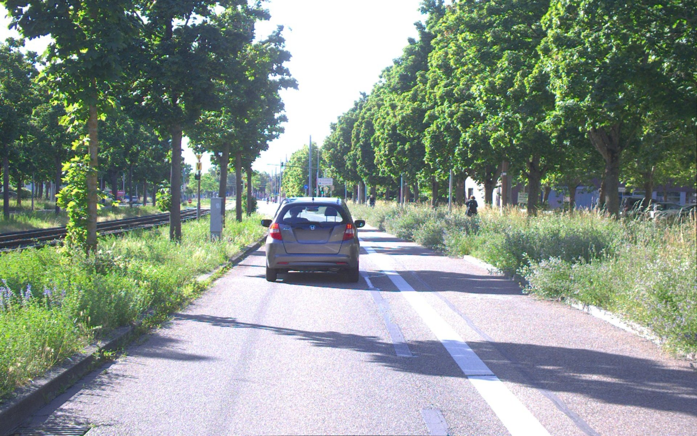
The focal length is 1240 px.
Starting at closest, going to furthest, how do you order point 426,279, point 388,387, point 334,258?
point 388,387, point 334,258, point 426,279

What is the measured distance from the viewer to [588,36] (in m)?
30.5

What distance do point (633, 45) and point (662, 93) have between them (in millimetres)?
5385

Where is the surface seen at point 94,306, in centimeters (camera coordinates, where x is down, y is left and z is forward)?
(93, 254, 1258)

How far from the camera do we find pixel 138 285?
15.1 m

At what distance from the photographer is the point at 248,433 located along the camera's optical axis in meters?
8.16

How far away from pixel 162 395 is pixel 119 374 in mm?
1210

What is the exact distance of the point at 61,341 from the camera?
34.8ft

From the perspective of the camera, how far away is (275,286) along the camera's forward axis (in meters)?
20.9

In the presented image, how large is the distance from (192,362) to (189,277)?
774cm

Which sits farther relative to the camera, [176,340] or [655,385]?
[176,340]

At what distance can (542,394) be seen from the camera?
983 centimetres

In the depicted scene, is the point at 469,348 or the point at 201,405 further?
the point at 469,348

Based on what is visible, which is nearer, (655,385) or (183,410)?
(183,410)

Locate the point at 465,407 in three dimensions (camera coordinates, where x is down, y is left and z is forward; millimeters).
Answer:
(1419, -876, 9150)

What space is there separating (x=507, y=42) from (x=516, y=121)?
4.33 metres

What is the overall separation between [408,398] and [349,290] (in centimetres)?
1050

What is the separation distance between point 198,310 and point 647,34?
54.4 feet

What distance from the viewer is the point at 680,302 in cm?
1285

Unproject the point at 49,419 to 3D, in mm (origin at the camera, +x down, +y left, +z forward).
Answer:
(1435, 2081, 8724)

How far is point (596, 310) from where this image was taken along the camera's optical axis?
16697 millimetres

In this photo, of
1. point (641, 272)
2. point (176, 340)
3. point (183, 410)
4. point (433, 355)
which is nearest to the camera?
point (183, 410)

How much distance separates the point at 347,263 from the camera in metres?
21.2
